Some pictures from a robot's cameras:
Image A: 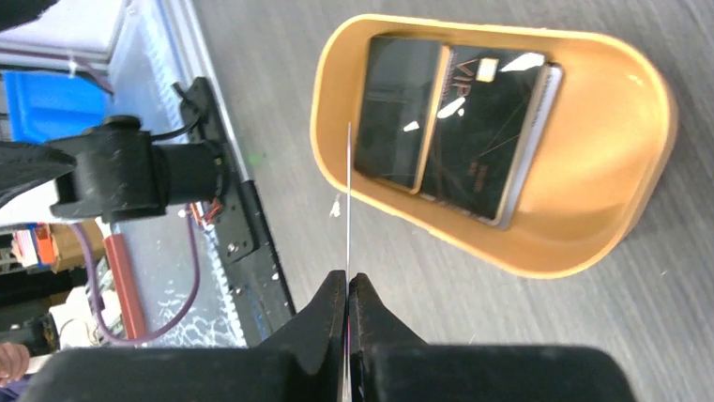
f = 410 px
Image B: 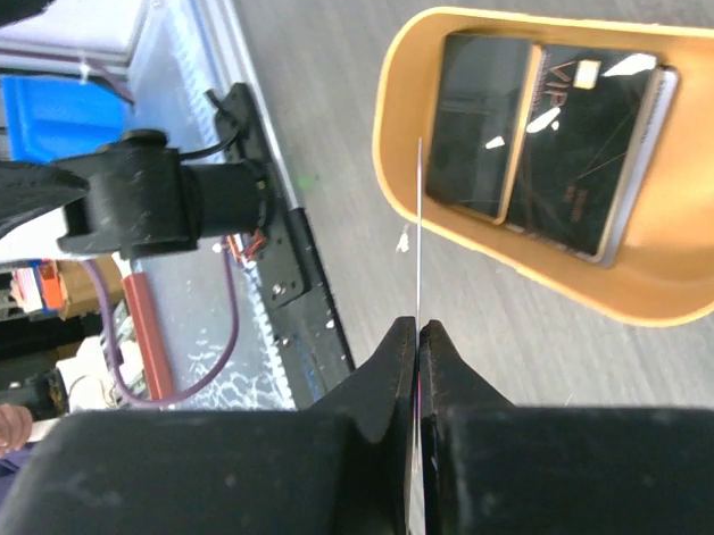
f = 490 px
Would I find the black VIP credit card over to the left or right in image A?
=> Right.
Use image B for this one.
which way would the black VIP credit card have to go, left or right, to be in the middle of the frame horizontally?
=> Left.
